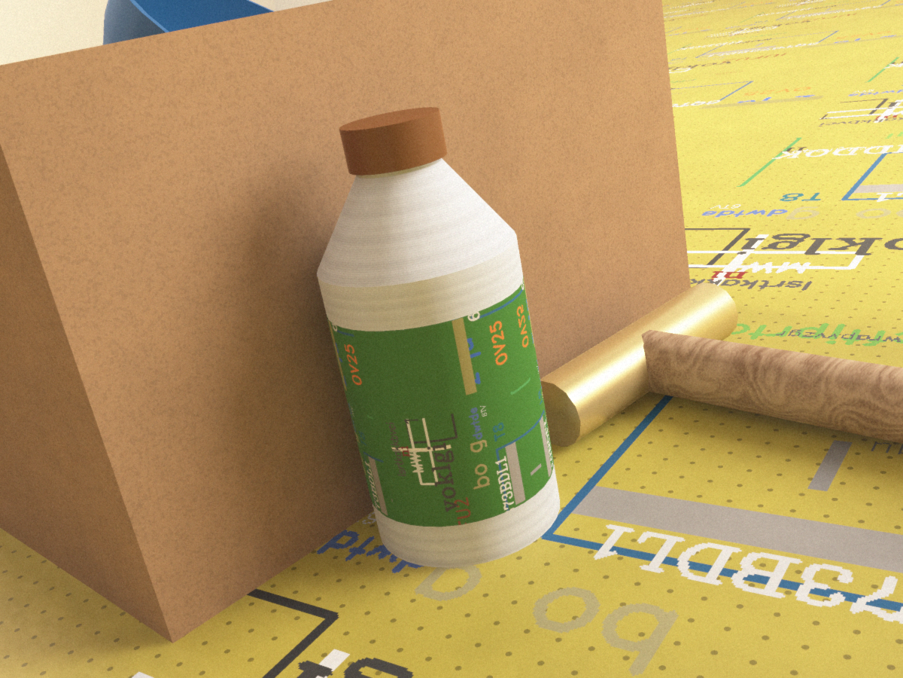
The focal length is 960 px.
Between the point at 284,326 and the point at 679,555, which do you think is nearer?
the point at 679,555

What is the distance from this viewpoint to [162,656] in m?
0.285

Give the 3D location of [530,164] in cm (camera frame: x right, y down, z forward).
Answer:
(3.1, -6.9, 38.0)

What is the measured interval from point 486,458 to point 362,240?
0.245 ft

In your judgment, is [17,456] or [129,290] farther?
[17,456]

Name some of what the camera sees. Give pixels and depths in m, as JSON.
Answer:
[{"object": "bottle", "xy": [436, 352], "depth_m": 0.275}]

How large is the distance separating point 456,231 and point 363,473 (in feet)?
0.346

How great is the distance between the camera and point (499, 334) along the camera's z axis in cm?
28.1

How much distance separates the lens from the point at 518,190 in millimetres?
377

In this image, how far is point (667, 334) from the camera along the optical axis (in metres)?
0.378

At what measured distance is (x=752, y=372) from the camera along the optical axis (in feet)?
1.125

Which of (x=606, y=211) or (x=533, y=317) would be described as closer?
(x=533, y=317)

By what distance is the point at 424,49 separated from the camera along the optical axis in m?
0.333

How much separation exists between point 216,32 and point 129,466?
4.98 inches

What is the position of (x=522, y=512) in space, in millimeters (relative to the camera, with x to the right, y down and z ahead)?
(22, 54, 300)

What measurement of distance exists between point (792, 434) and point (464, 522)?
0.127m

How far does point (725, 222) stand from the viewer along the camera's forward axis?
1.950 feet

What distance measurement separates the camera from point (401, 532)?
30.4 centimetres
